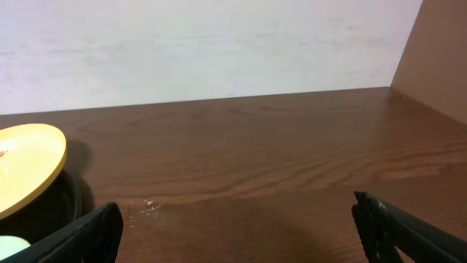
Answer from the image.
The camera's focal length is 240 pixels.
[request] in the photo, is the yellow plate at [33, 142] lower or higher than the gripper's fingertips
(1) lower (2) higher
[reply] 2
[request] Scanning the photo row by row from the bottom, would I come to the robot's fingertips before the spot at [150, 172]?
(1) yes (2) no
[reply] 1
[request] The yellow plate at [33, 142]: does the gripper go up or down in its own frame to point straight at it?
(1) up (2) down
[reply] 2
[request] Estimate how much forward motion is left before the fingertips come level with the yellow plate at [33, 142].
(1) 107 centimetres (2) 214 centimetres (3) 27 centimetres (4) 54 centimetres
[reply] 3
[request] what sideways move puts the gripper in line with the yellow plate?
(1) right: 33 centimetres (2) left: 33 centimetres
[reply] 2
